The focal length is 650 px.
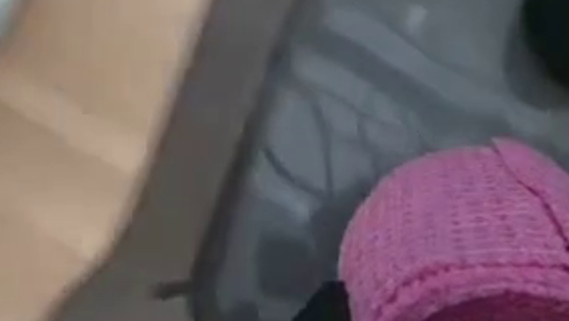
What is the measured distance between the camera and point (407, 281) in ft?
0.27

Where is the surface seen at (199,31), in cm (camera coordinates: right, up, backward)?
(-2.9, 4.4, -22.8)

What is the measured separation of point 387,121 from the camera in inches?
8.49

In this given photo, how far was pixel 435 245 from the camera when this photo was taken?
87 mm

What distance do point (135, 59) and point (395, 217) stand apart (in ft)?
0.50

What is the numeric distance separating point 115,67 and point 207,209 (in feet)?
0.20

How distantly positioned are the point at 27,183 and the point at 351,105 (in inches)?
4.58

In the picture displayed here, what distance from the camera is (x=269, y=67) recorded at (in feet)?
0.73

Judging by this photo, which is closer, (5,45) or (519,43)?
(519,43)

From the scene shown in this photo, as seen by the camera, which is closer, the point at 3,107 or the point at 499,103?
the point at 499,103

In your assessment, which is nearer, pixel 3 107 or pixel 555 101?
pixel 555 101

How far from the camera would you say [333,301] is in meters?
0.09

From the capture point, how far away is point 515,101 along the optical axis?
0.688 feet

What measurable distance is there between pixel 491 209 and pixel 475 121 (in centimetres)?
12.5

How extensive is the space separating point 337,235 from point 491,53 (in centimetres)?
7.8

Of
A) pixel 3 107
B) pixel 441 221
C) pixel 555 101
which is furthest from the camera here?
pixel 3 107

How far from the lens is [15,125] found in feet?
0.77

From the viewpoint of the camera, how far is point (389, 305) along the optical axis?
8.2cm

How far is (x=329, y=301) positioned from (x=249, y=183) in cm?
12.9

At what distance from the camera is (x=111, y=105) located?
9.09 inches

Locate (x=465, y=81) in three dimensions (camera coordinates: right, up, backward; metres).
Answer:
(0.060, 0.026, -0.213)

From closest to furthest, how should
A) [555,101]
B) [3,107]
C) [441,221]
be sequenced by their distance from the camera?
[441,221] → [555,101] → [3,107]

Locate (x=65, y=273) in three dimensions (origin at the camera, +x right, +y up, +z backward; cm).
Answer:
(-7.6, -3.9, -22.8)
